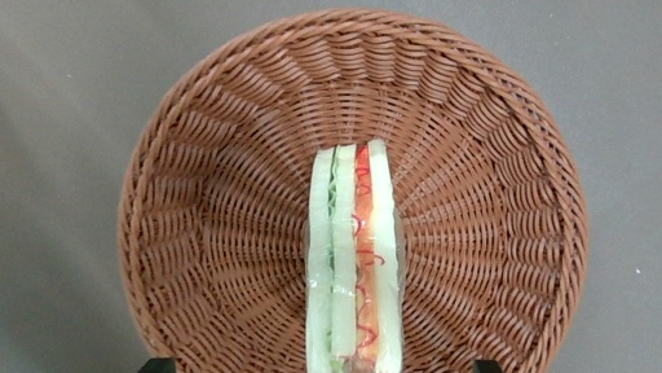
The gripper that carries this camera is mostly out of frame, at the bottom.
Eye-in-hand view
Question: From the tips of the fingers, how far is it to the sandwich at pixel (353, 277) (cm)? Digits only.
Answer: 10

